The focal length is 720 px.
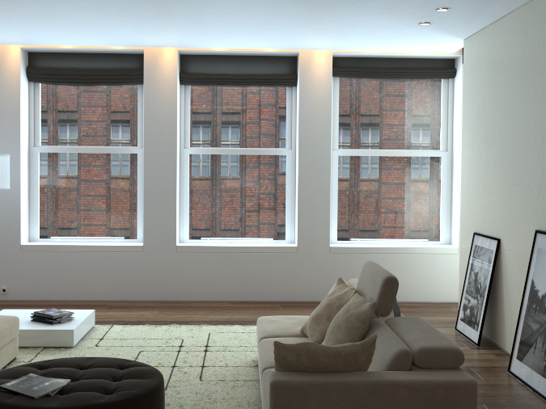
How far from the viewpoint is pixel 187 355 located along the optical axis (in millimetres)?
6068

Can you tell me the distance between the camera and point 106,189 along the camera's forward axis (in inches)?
348

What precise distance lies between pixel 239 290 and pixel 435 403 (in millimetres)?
5327

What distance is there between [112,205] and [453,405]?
20.3ft

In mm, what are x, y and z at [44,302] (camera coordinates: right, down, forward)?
(-2692, 1159, 8460)

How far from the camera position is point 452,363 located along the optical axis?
3.64 meters

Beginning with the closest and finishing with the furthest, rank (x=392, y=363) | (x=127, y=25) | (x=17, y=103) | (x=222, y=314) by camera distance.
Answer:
(x=392, y=363) < (x=127, y=25) < (x=222, y=314) < (x=17, y=103)

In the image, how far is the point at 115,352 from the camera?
611 cm

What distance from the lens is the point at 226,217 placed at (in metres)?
8.92

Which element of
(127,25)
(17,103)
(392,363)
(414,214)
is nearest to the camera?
(392,363)

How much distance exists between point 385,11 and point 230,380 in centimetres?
342

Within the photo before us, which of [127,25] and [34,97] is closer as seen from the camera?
[127,25]

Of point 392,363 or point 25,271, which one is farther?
point 25,271

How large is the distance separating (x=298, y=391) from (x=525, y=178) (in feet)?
11.2

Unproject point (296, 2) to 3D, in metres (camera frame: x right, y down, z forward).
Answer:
(0.20, -1.70, 6.01)

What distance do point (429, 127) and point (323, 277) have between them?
7.64ft

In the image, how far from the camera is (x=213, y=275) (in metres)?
8.62

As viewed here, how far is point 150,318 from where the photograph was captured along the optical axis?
761 cm

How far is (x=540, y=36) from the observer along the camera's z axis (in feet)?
18.6

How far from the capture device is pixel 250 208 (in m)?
8.93

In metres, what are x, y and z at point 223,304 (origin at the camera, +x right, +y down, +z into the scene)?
(-0.58, 1.18, 8.48)

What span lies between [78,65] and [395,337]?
20.3 feet
